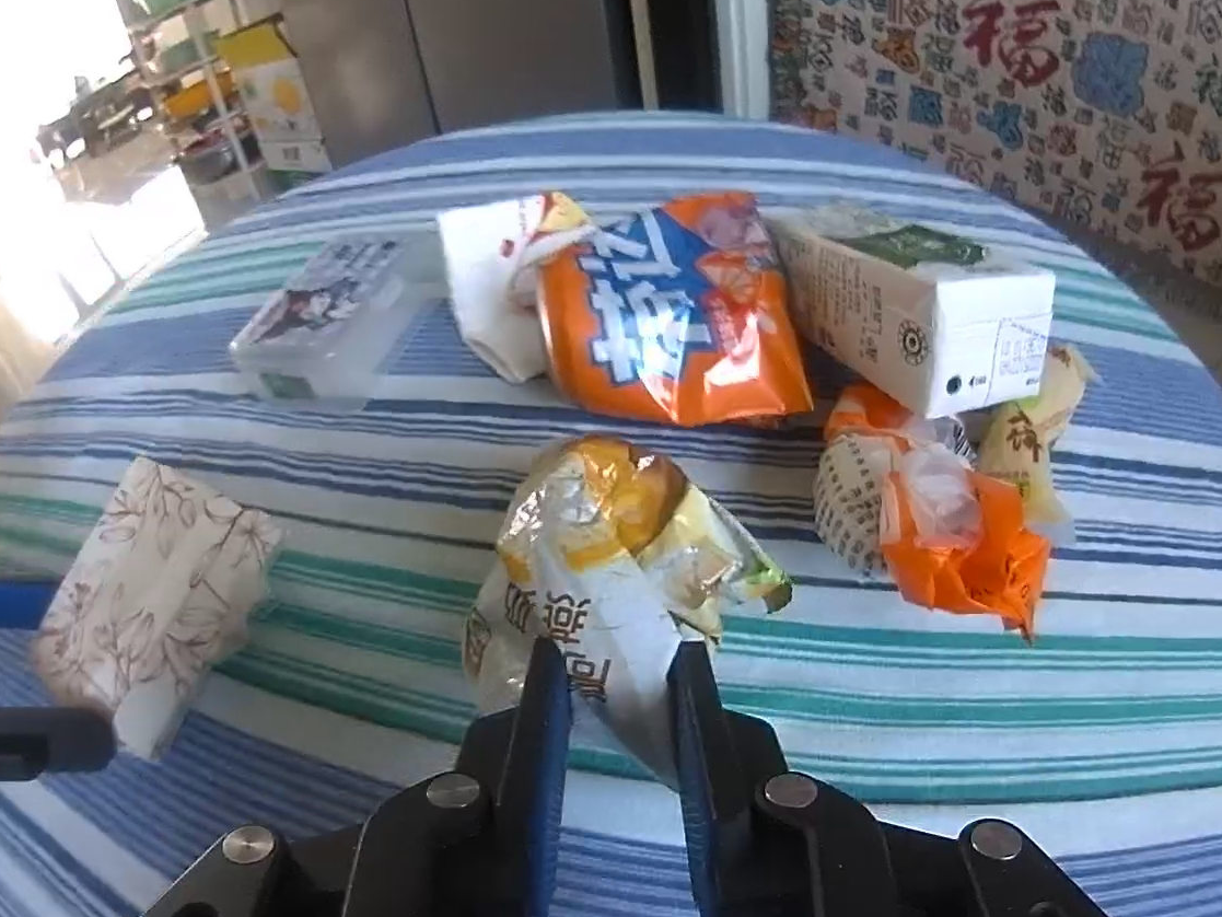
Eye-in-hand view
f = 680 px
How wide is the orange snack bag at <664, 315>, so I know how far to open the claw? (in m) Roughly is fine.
0.07 m
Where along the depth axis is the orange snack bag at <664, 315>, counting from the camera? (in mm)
194 mm
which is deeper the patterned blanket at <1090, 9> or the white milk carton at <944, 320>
the patterned blanket
